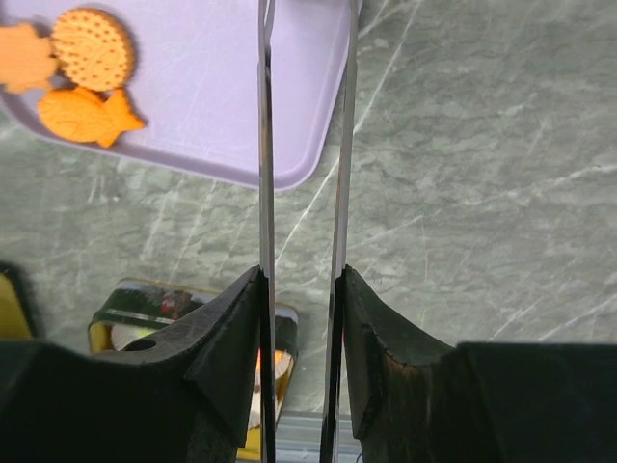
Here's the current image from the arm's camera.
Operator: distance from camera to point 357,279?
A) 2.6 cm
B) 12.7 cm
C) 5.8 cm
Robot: B
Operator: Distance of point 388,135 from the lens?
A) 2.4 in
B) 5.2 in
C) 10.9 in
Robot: C
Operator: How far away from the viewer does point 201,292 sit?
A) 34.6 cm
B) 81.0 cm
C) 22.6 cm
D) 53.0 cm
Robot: A
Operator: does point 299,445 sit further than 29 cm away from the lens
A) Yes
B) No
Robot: A
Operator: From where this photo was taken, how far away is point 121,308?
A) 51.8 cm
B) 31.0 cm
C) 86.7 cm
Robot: B
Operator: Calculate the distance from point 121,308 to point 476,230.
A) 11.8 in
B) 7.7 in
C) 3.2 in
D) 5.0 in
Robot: A
